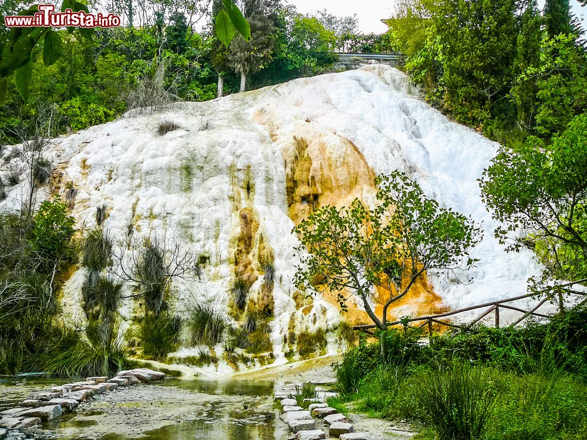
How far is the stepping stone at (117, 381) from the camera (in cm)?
803.1
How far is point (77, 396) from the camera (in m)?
6.71
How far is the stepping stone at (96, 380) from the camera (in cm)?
803.9
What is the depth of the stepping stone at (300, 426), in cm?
477.3
